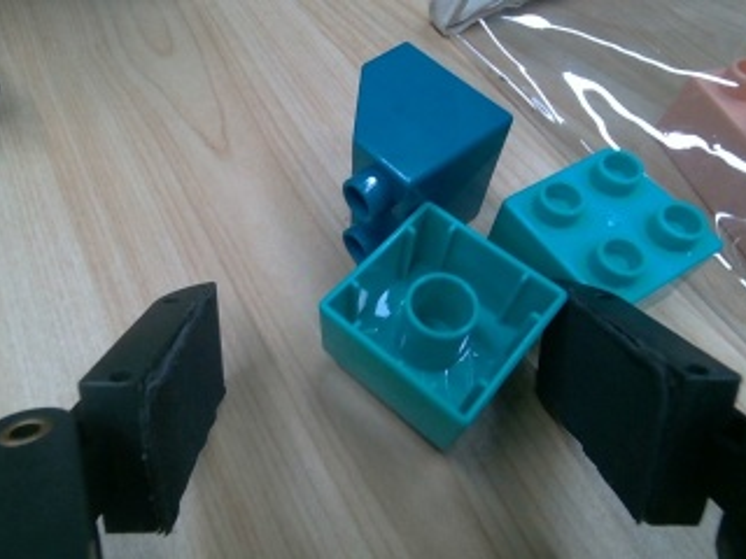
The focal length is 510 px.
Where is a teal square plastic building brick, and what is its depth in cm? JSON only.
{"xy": [462, 331], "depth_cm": 8.1}
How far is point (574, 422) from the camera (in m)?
0.079
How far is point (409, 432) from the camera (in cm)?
9.9
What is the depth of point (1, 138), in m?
0.141
